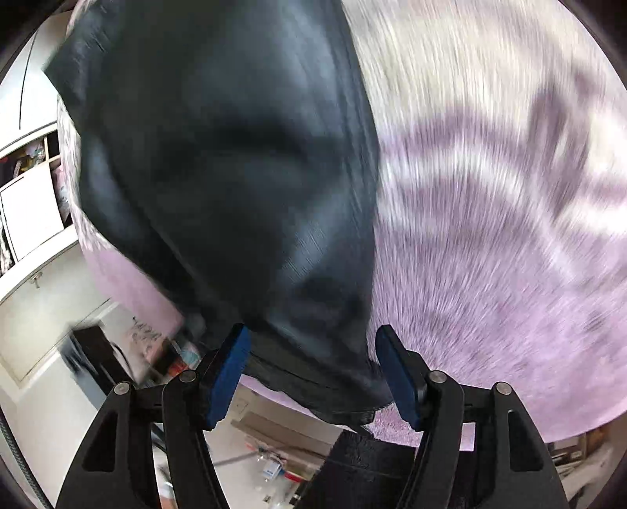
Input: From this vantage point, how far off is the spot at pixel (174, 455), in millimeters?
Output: ~39 mm
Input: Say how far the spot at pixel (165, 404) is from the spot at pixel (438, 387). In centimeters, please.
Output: ~8.5 cm
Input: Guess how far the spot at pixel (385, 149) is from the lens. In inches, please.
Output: ~2.9 in
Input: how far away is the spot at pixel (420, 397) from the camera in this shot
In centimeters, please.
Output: ~6.3 cm
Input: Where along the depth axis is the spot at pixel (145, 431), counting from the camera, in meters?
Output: ~0.050 m
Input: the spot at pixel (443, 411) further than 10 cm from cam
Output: nope
